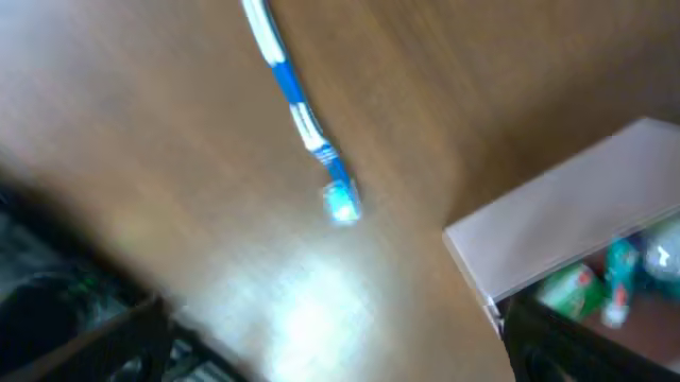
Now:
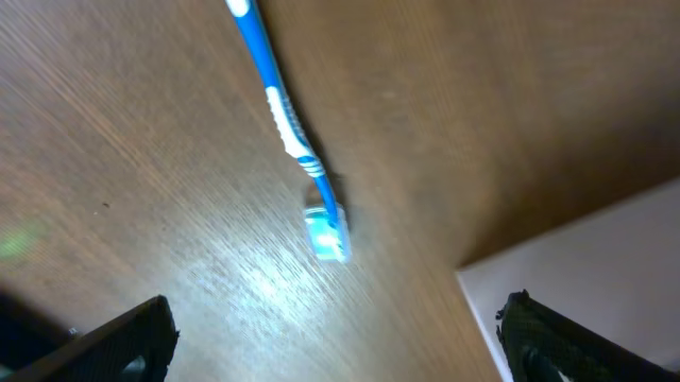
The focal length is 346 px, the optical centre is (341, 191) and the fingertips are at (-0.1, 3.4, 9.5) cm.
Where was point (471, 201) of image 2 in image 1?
[442, 170]
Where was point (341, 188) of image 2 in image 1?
[350, 167]
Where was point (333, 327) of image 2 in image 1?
[356, 280]
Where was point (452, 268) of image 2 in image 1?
[441, 225]
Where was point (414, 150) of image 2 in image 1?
[397, 137]
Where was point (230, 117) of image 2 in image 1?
[273, 125]
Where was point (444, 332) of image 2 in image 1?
[442, 281]
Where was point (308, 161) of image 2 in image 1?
[327, 148]
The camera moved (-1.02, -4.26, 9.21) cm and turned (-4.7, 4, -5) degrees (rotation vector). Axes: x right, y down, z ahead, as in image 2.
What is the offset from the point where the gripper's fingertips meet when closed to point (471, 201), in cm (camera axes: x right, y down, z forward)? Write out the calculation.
Match in image 1: (442, 170)
Lens distortion: small
With the camera's turn undone = (442, 170) rotated by (4.7, -4, 5) degrees = (420, 150)
Parallax in x = 420 − 471 = -51 px
Pixels from centre = 420 − 341 = 79 px
Depth = (focal length × move right − pixels from centre × move ahead) / parallax = (346 × (-1.02) − 79 × 9.21) / (-51) = (-352.92 − 727.59) / (-51) = -1080.51 / (-51) = 21.2 cm
Right of the camera = (x − centre x) × depth / focal length = (471 − 341) × 21.2 / 346 = 8.0 cm
Down from the camera = (y − centre y) × depth / focal length = (201 − 191) × 21.2 / 346 = 0.6 cm
From the fingertips = (right, down, depth) − fingertips = (8.0, 0.6, 21.2) − (-0.1, 3.4, 9.5) = (8.1, -2.8, 11.7) cm
Between the fingers? no
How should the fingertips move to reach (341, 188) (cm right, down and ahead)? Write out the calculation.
Match in image 1: (350, 167)
Lens distortion: small
With the camera's turn undone = (350, 167) rotated by (4.7, -4, 5) degrees = (329, 138)
Parallax in y = 138 − 188 = -50 px
Pixels from centre = 138 − 191 = -53 px
Depth = (focal length × move down − pixels from centre × move ahead) / parallax = (346 × (-4.26) − (-53) × 9.21) / (-50) = (-1473.96 − (-488.13)) / (-50) = -985.83 / (-50) = 19.7 cm
Right of the camera = (x − centre x) × depth / focal length = (341 − 341) × 19.7 / 346 = 0.0 cm
Down from the camera = (y − centre y) × depth / focal length = (188 − 191) × 19.7 / 346 = -0.2 cm
From the fingertips = (right, down, depth) − fingertips = (0.0, -0.2, 19.7) − (-0.1, 3.4, 9.5) = (0.1, -3.6, 10.2) cm
Between the fingers? no
